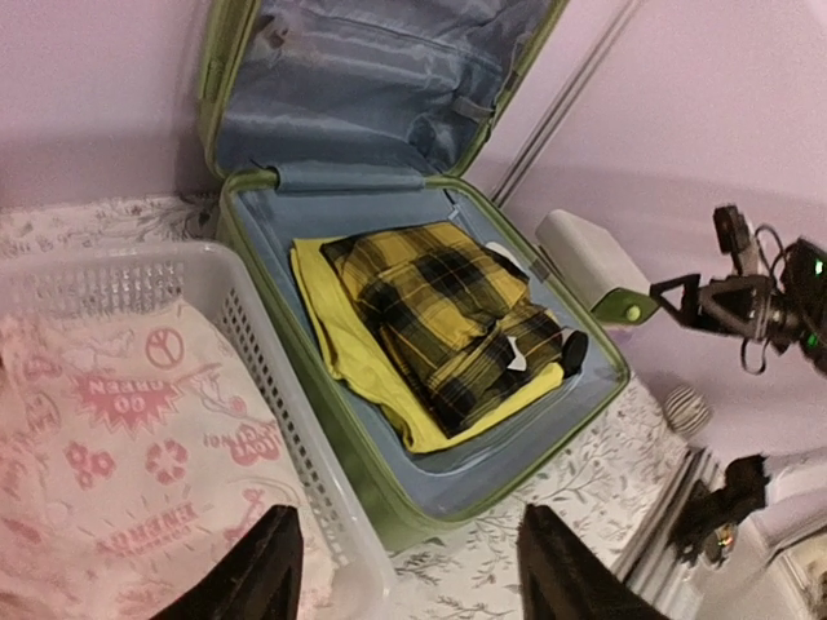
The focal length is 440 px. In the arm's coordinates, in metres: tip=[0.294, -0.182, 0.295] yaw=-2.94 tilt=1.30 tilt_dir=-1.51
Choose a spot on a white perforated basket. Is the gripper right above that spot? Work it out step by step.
White perforated basket: pixel (138, 278)
Where the gripper would land: (266, 604)
Offset right in the image ~ -0.164 m
Offset up in the image ~ 0.232 m
Image right, in the arm's axes = (cos(yaw), sin(yaw)) = (cos(-2.94), sin(-2.94)) = (-0.980, -0.200)
Image up, in the arm's axes = (-sin(yaw), cos(yaw)) = (0.200, -0.980)
Move = offset right * image right + offset up * image up = -0.164 * (-0.980, -0.200) + 0.232 * (0.200, -0.980) = (0.207, -0.195) m
Goal = tip + move = (0.294, -0.182) + (0.207, -0.195) = (0.501, -0.377) m
Length of the move = sqrt(0.207**2 + (-0.195)**2) = 0.284 m
Lined up (within 0.02 m)? 0.284 >= 0.02, so no
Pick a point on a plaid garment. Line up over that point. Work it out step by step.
Plaid garment: pixel (443, 302)
Where the gripper would land: (266, 604)
Offset right in the image ~ 0.124 m
Offset up in the image ~ 0.302 m
Image right, in the arm's axes = (cos(yaw), sin(yaw)) = (cos(-2.94), sin(-2.94)) = (-0.980, -0.200)
Image up, in the arm's axes = (-sin(yaw), cos(yaw)) = (0.200, -0.980)
Move = offset right * image right + offset up * image up = 0.124 * (-0.980, -0.200) + 0.302 * (0.200, -0.980) = (-0.061, -0.321) m
Goal = tip + move = (0.294, -0.182) + (-0.061, -0.321) = (0.233, -0.503) m
Length of the move = sqrt((-0.061)**2 + (-0.321)**2) = 0.327 m
Lined up before moving (within 0.02 m)? 0.327 >= 0.02, so no
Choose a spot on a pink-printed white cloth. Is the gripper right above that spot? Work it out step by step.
Pink-printed white cloth: pixel (145, 455)
Where the gripper would land: (266, 604)
Offset right in the image ~ -0.094 m
Offset up in the image ~ 0.075 m
Image right, in the arm's axes = (cos(yaw), sin(yaw)) = (cos(-2.94), sin(-2.94)) = (-0.980, -0.200)
Image up, in the arm's axes = (-sin(yaw), cos(yaw)) = (0.200, -0.980)
Move = offset right * image right + offset up * image up = -0.094 * (-0.980, -0.200) + 0.075 * (0.200, -0.980) = (0.107, -0.055) m
Goal = tip + move = (0.294, -0.182) + (0.107, -0.055) = (0.401, -0.237) m
Length of the move = sqrt(0.107**2 + (-0.055)**2) = 0.120 m
Lined up (within 0.02 m)? 0.120 >= 0.02, so no
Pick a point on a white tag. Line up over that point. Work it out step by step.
White tag: pixel (521, 364)
Where the gripper would land: (266, 604)
Offset right in the image ~ 0.218 m
Offset up in the image ~ 0.254 m
Image right, in the arm's axes = (cos(yaw), sin(yaw)) = (cos(-2.94), sin(-2.94)) = (-0.980, -0.200)
Image up, in the arm's axes = (-sin(yaw), cos(yaw)) = (0.200, -0.980)
Move = offset right * image right + offset up * image up = 0.218 * (-0.980, -0.200) + 0.254 * (0.200, -0.980) = (-0.163, -0.293) m
Goal = tip + move = (0.294, -0.182) + (-0.163, -0.293) = (0.131, -0.475) m
Length of the move = sqrt((-0.163)**2 + (-0.293)**2) = 0.335 m
Lined up before moving (within 0.02 m)? 0.335 >= 0.02, so no
